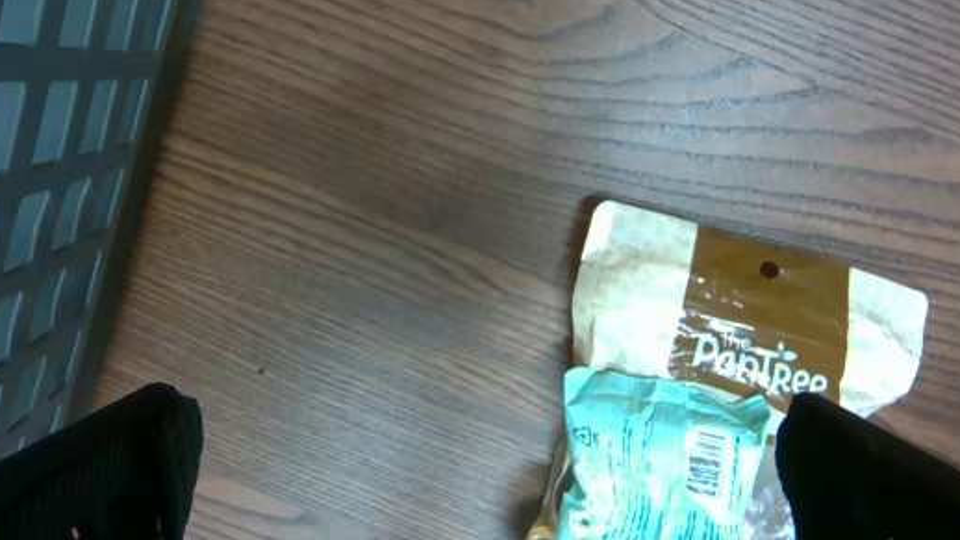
Operator: If a horizontal line sweeps up the photo from its bottom edge, which would it touch first, the teal packet at <666, 440> or the snack pouch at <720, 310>?
Robot: the teal packet
Operator: If the image is revealed gradually from the bottom up, which of the snack pouch or the teal packet at <666, 440> appears last?
Robot: the snack pouch
Operator: Which direction, right or left, would you tug the snack pouch to get it nearer the middle of the image?
Robot: left
Operator: Would swinging the camera left bring the snack pouch closer to the middle of the image?
Robot: no
Operator: If the teal packet at <666, 440> is the target, which direction of camera turn would correct the aim, right or left?
Robot: right
